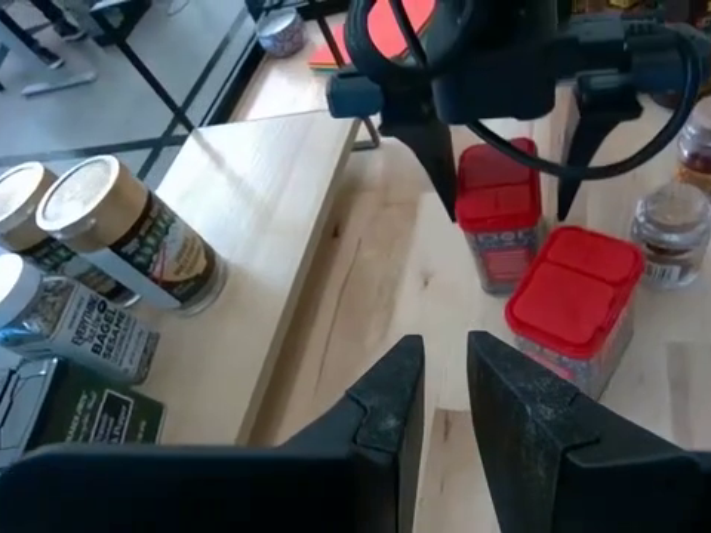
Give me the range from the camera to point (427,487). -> approx. 274 mm
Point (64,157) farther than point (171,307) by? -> approx. 2408 mm
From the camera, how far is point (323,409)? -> approx. 329 mm
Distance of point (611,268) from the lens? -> approx. 217 mm
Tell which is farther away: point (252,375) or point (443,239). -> point (443,239)
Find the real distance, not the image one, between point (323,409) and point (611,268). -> approx. 205 mm
